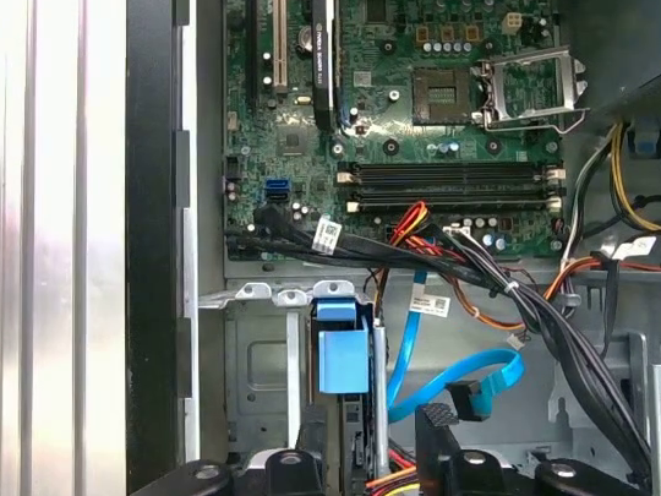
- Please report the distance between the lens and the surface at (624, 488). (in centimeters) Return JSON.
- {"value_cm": 10}
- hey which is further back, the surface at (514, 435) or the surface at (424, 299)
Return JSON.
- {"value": "surface at (514, 435)"}
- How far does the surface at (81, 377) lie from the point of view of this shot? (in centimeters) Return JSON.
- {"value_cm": 37}
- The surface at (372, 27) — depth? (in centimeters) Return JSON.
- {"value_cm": 36}
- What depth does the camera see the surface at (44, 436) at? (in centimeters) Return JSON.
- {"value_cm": 37}
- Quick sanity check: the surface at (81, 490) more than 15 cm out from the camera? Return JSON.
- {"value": true}
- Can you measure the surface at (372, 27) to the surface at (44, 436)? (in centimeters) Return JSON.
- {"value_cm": 39}
